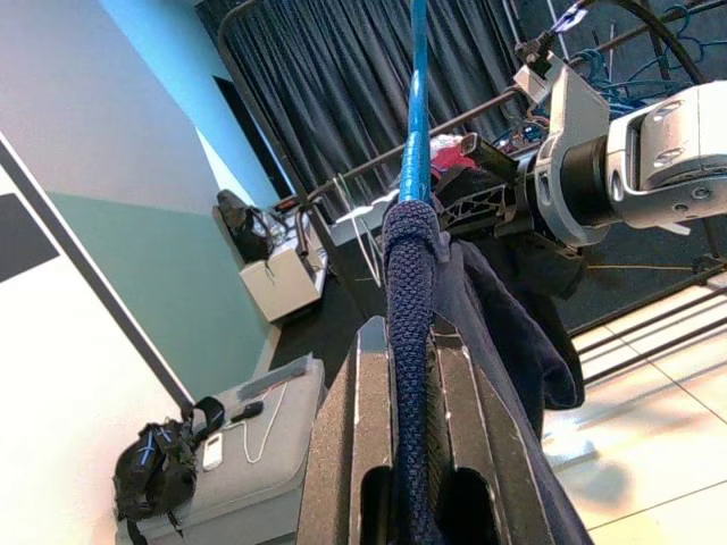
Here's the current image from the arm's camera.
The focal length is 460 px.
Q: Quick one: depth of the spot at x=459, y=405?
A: about 0.07 meters
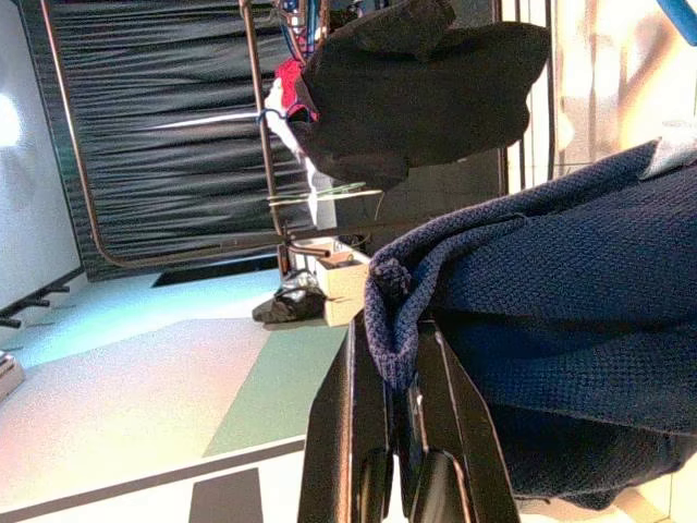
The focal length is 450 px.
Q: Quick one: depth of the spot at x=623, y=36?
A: about 0.97 meters
